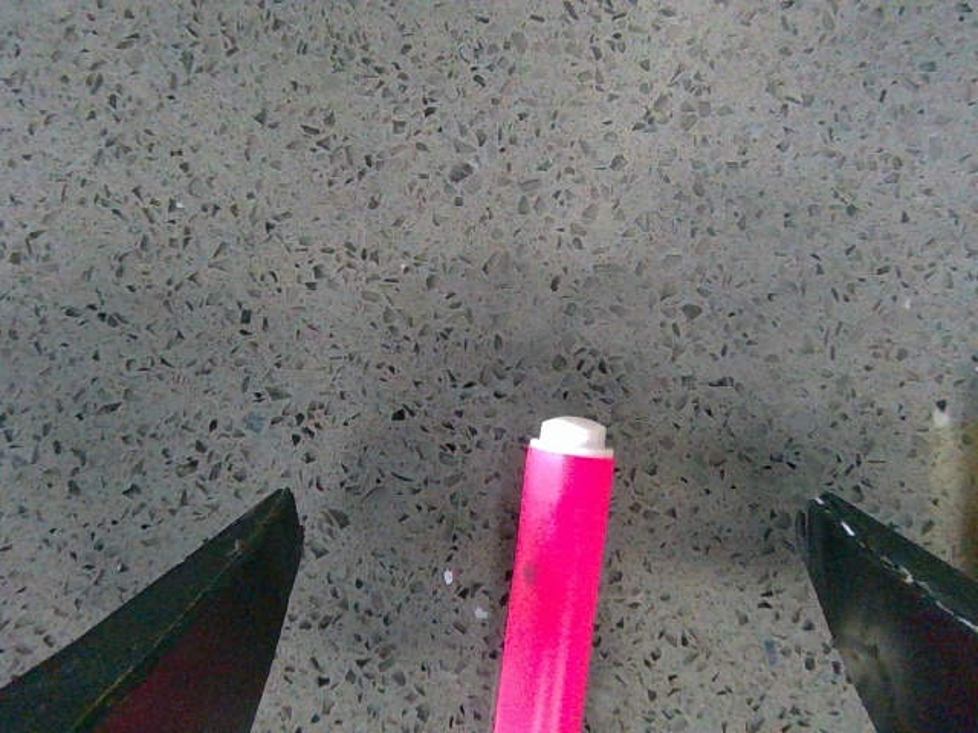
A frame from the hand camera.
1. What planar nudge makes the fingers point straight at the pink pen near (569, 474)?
Right by 0.5 centimeters and up by 0.5 centimeters
